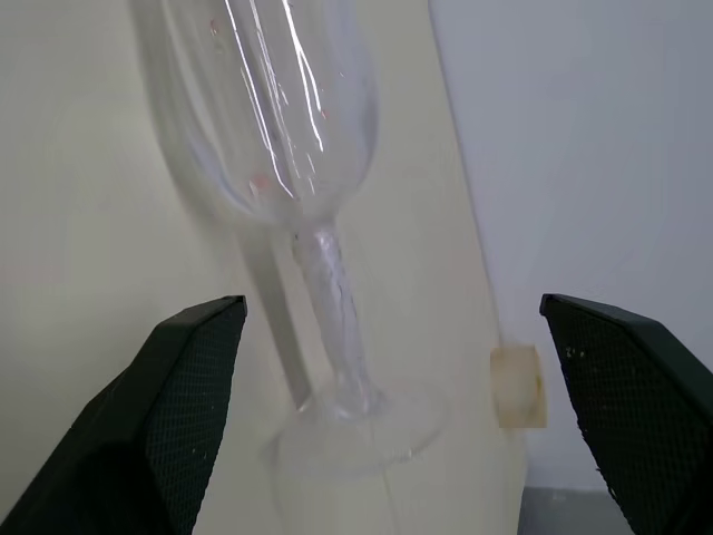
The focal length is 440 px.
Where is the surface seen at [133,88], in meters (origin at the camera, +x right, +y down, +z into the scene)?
(-0.066, -0.054, 0.131)

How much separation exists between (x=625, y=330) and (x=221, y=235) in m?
0.122

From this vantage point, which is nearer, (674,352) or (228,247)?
(674,352)

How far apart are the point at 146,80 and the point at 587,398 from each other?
146 mm

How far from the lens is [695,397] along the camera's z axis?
2.37 inches

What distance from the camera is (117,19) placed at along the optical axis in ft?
0.422

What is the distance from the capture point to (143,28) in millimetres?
135

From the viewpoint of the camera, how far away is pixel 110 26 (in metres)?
0.126

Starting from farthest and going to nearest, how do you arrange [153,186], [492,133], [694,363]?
1. [492,133]
2. [153,186]
3. [694,363]

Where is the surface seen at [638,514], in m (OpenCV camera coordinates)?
(0.046, 0.039, 0.069)

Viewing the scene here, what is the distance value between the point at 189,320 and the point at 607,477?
0.079 metres

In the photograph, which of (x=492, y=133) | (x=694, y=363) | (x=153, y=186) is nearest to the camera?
(x=694, y=363)

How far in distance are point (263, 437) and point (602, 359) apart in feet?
0.400

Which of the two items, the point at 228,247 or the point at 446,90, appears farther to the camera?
the point at 446,90

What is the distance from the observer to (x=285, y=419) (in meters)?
0.172

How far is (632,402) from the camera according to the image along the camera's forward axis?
0.233ft

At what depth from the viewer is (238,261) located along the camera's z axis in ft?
0.514

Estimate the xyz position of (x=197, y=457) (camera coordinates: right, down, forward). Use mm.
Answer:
(-26, 32, 73)

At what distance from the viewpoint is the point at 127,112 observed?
12.9 centimetres

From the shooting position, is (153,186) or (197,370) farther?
(153,186)

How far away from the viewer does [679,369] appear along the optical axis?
64mm

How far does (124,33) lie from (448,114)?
0.502 metres

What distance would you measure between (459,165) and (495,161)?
0.157 ft
